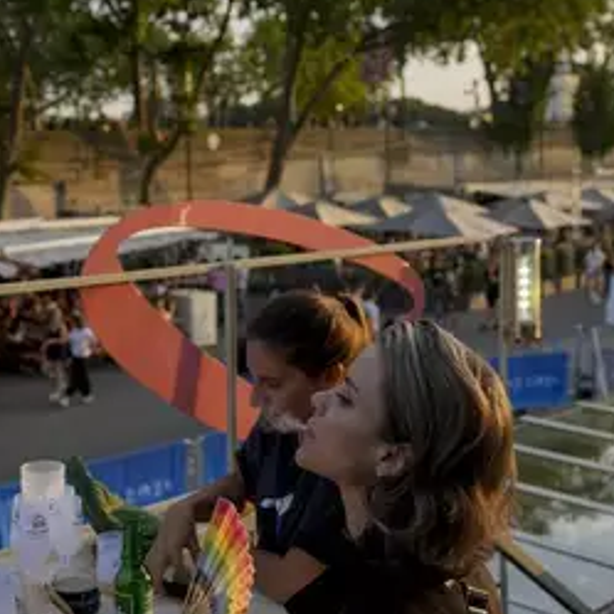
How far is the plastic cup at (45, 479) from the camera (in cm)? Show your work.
Endpoints: (19, 479), (66, 479)
Physical span ≈ 13.2 cm
Span in pixels = 66 - 19 = 47 px
Focal length ≈ 1130 px
Distance from the camera = focal length · physical span / span in pixels = 1130 · 13.2 / 47 = 317.4 cm
